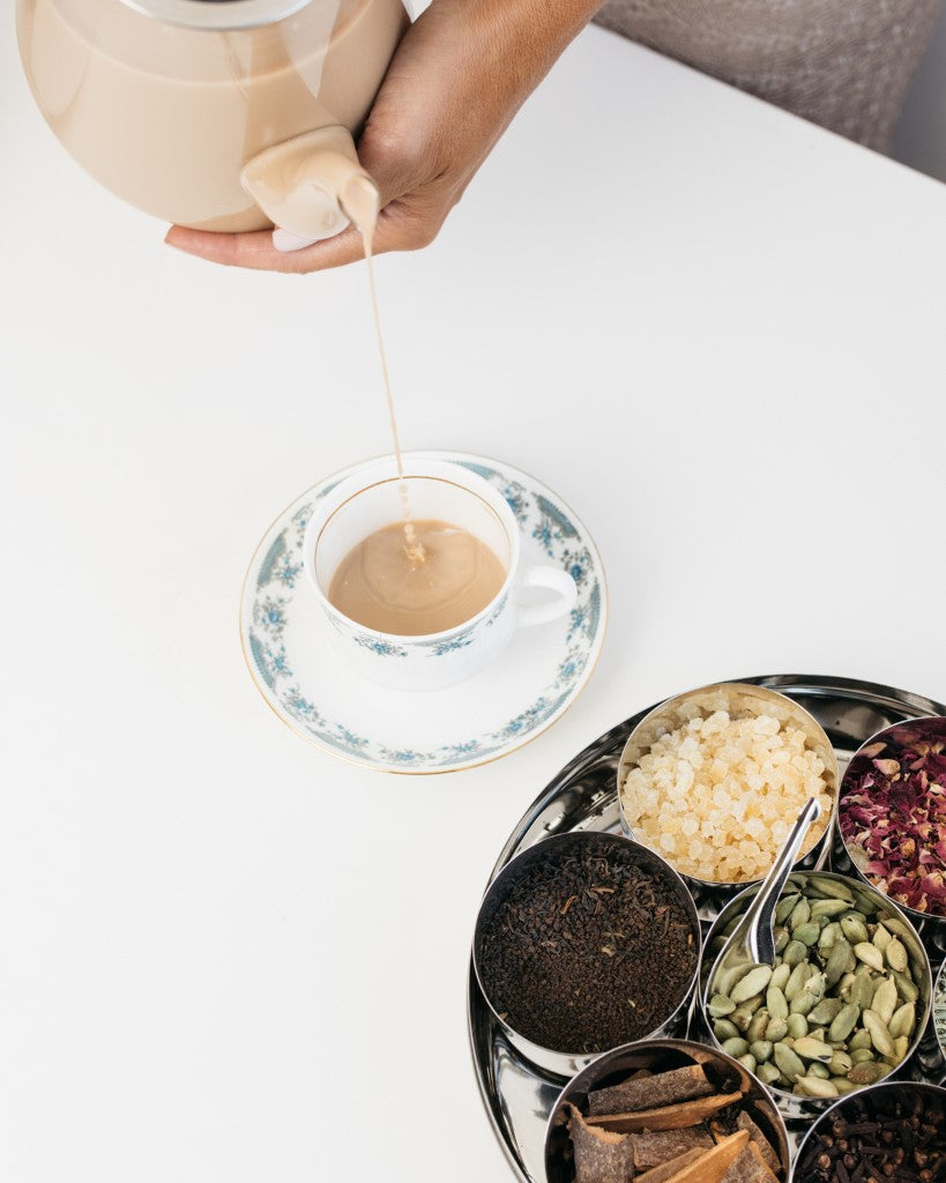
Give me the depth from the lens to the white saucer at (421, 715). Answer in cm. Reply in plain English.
The z-distance from the camera to the white saucer at (421, 715) is 69.1 cm.
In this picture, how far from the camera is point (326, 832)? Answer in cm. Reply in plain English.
The distance from the camera to point (326, 832) is 67.6 cm.
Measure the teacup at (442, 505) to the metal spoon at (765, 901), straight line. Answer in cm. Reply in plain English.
The distance of the teacup at (442, 505) from the metal spoon at (765, 901) is about 20.9 cm.
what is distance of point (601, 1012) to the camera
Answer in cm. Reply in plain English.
Measured from the camera, point (601, 1012) is 61.1 cm away.
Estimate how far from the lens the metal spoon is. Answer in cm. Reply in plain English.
Relative to the camera, the metal spoon sits at a depth of 59.3 cm.
